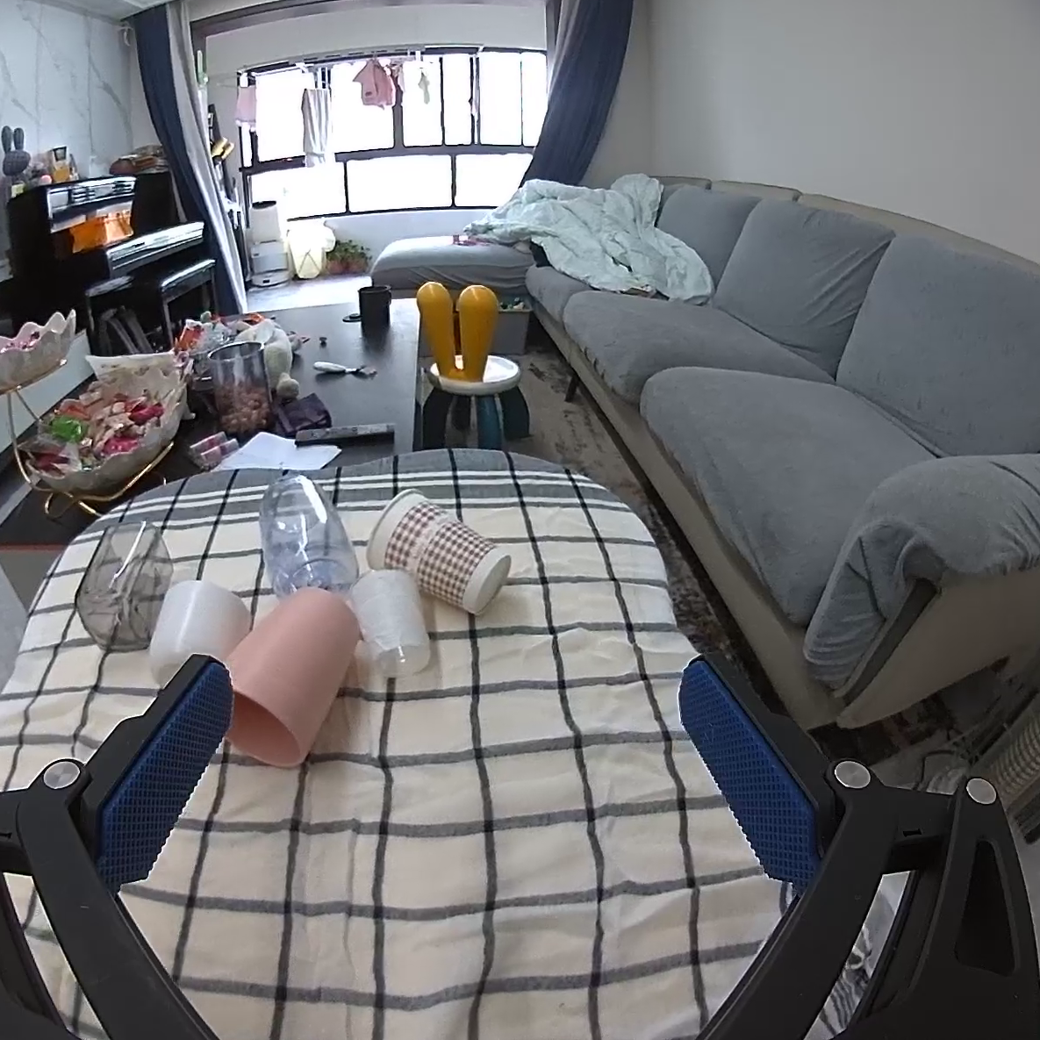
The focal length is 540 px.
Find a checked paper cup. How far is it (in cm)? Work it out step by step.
Pixel: (440, 560)
Edge pixels: (378, 522), (501, 585)
Span in the image = sqrt((501 - 378)^2 + (585 - 522)^2) = 138 px
Real span: about 10.2 cm
Depth = focal length * real span / span in the image = 540 * 10.2 / 138 = 39.9 cm
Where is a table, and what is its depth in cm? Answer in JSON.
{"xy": [492, 823], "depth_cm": 26.7}
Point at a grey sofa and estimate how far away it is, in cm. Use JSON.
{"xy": [843, 358], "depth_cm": 111.4}
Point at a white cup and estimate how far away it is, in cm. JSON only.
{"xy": [198, 626], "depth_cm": 31.8}
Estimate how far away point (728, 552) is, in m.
0.83
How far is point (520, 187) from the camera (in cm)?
274.9
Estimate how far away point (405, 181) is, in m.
4.02
